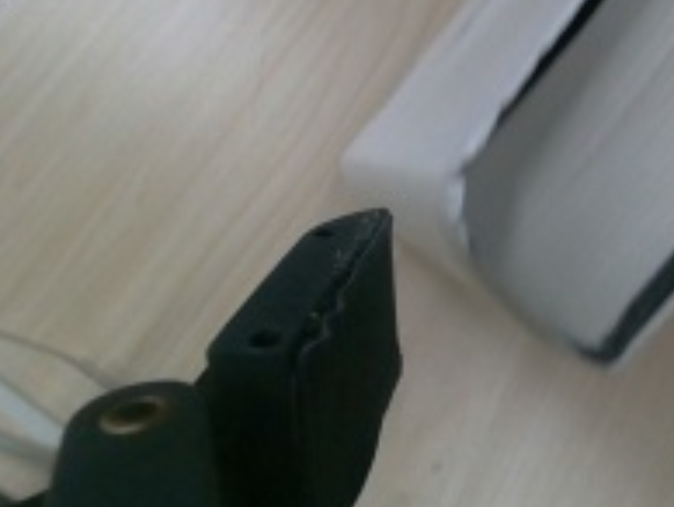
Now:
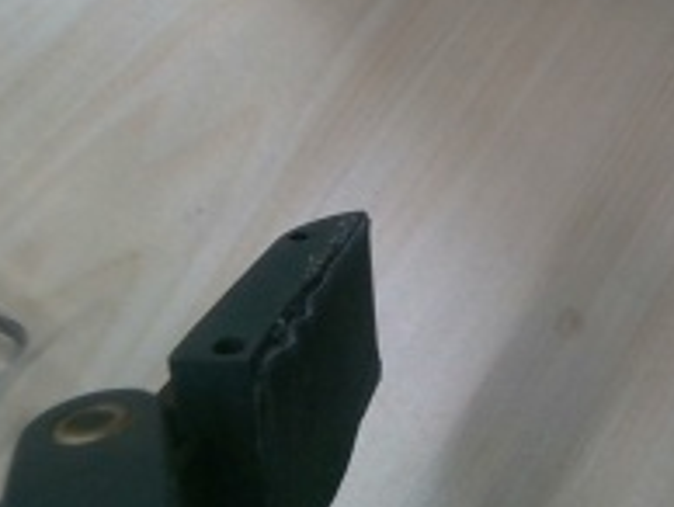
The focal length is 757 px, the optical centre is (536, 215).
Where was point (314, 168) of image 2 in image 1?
[507, 430]
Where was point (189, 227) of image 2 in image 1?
[436, 476]
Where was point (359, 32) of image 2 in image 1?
[524, 331]
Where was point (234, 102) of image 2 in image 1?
[452, 387]
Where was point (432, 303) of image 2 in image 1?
out of view
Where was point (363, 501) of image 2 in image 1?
out of view
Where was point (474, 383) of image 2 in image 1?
out of view
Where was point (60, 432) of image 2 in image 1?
on the gripper
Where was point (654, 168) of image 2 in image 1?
out of view
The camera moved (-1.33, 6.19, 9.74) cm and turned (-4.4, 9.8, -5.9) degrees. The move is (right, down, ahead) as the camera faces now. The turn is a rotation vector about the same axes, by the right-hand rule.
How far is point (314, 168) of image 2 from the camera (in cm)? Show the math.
Match in image 1: (507, 430)
Lens distortion: small
Corrected for the turn = (507, 430) rotated by (4.4, -9.8, 5.9) degrees = (358, 362)
Shift in y = 362 - 168 = 194 px
Pixels from centre = 362 - 215 = 147 px
Depth = (focal length × move down - pixels from centre × move ahead) / shift = (757 × 6.19 - 147 × 9.74) / 194 = (4685.83 - 1431.78) / 194 = 3254.05 / 194 = 16.8 cm
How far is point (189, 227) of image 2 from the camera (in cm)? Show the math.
Match in image 1: (436, 476)
Lens distortion: small
Corrected for the turn = (436, 476) rotated by (4.4, -9.8, 5.9) degrees = (280, 403)
Shift in y = 403 - 227 = 176 px
Pixels from centre = 403 - 215 = 188 px
Depth = (focal length × move down - pixels from centre × move ahead) / shift = (757 × 6.19 - 188 × 9.74) / 176 = (4685.83 - 1831.12) / 176 = 2854.71 / 176 = 16.2 cm
